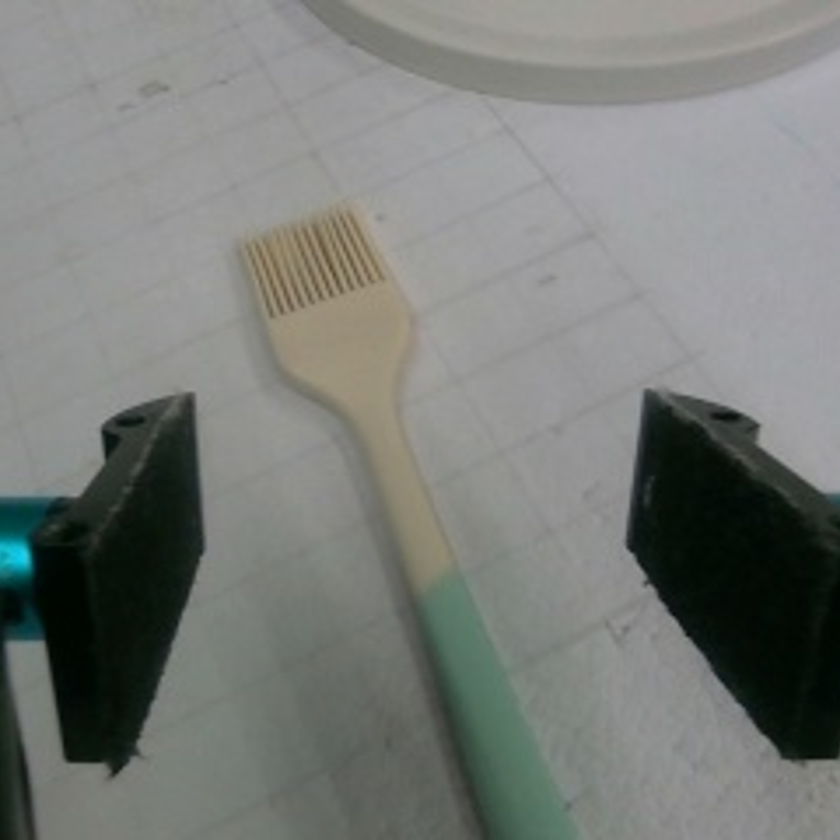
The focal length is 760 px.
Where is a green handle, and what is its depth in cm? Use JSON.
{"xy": [484, 750], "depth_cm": 13.6}
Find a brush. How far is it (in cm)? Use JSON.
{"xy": [327, 288], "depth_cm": 17.7}
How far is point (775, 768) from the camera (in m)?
0.13
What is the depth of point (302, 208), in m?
0.20
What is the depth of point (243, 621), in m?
0.15
